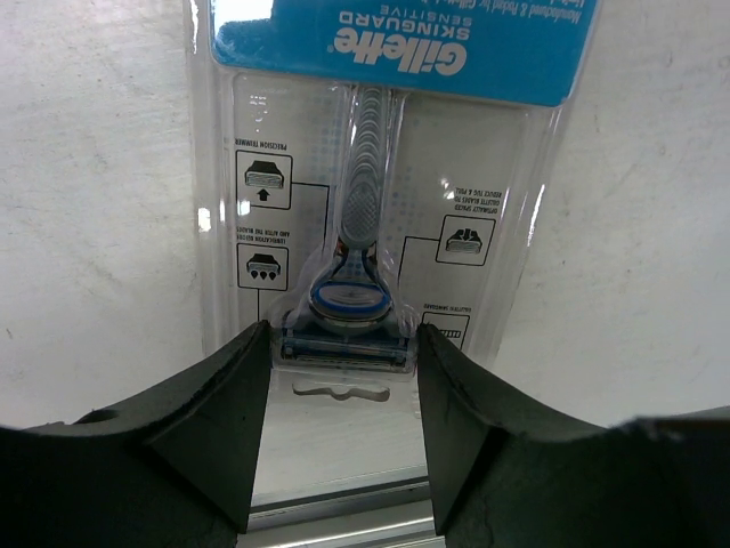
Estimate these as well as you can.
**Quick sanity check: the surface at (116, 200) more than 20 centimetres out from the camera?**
No

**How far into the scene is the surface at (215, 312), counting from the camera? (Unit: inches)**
Its depth is about 5.9 inches.

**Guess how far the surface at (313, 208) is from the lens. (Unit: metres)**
About 0.134 metres from the camera.

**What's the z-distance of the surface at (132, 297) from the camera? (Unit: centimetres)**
About 14.5 centimetres from the camera.

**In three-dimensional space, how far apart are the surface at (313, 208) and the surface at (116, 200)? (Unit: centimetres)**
That's roughly 5.7 centimetres.

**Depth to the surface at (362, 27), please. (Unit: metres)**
I'd say 0.094 metres.

